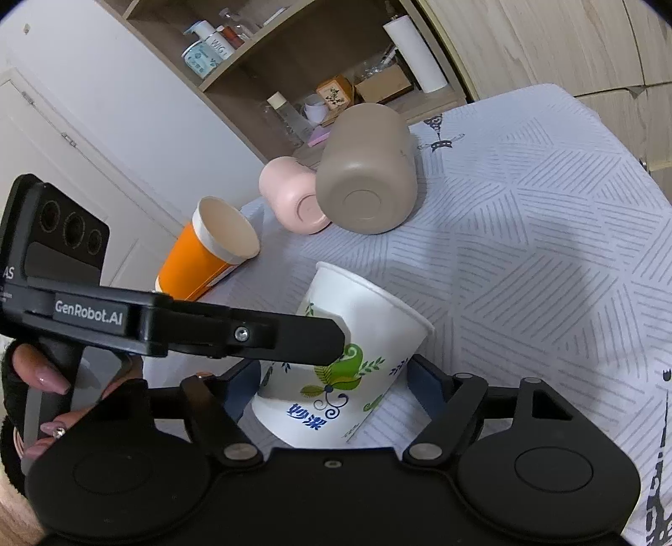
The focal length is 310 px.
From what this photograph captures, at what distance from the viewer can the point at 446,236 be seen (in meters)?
0.20

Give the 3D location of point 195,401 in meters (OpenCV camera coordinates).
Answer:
(-0.038, 0.031, 0.077)

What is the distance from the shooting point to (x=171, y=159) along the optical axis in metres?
1.14

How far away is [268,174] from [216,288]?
0.16 m

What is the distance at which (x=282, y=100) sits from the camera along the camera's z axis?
2.356 ft

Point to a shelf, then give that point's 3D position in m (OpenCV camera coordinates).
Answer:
[336, 63], at (0.007, -0.632, 0.703)

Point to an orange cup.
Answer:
[206, 260]

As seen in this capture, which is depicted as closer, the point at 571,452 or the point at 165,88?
the point at 571,452

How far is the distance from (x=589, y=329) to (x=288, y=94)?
945 mm

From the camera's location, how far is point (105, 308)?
7.7cm

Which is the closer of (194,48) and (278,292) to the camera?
(278,292)

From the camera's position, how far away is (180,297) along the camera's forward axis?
1.191ft

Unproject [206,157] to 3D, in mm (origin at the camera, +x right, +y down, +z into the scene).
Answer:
(-521, -544, 1124)

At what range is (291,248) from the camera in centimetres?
32.0

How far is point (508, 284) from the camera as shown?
156mm

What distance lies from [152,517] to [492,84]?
0.63 metres

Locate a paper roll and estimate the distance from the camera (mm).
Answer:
(413, 50), 484 mm

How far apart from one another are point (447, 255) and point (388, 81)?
61.3cm

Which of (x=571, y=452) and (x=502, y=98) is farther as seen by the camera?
(x=502, y=98)

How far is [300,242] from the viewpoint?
0.32m
